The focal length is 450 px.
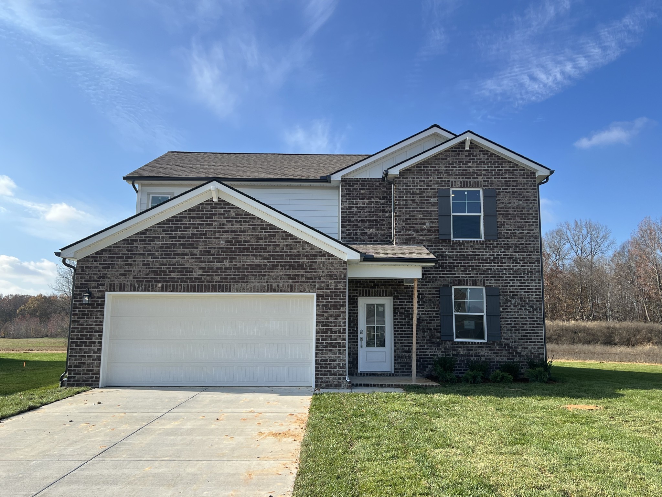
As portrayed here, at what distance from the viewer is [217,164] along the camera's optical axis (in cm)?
1596

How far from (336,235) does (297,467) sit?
30.2 ft

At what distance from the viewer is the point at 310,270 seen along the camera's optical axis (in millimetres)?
10727

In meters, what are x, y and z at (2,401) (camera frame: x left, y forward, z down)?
(6.55, 8.92, 3.05)

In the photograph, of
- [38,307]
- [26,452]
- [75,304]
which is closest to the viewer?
[26,452]

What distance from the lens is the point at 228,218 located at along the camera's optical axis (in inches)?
429

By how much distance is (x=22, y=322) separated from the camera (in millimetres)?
44469

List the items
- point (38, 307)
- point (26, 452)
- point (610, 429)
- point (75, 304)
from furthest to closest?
point (38, 307) > point (75, 304) > point (610, 429) > point (26, 452)

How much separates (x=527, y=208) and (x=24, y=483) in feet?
41.9

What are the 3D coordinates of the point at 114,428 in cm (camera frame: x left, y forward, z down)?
(336, 694, 280)

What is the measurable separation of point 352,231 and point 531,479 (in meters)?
9.63

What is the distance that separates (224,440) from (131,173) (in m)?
10.4

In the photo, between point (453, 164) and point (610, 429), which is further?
point (453, 164)

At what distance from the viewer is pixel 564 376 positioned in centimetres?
1371

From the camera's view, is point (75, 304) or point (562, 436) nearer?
point (562, 436)

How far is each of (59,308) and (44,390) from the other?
34673 millimetres

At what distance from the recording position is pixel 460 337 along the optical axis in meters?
12.5

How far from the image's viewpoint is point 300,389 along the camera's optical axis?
10.3m

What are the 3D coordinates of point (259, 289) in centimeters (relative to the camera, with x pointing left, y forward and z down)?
(172, 1067, 97)

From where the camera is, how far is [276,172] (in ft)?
48.7

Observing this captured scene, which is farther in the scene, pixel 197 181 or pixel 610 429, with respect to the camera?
pixel 197 181

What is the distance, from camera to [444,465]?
521 cm

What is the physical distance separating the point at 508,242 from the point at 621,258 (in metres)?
38.5
